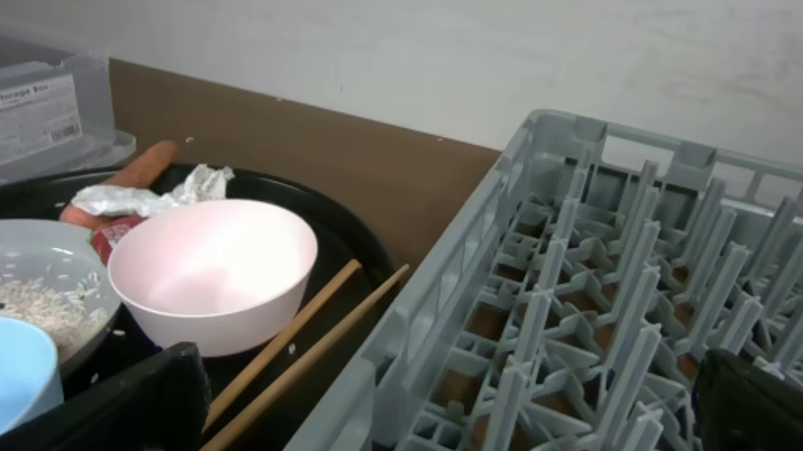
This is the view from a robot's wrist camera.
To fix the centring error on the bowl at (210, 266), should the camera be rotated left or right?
Left

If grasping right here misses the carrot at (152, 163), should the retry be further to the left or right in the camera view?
Left

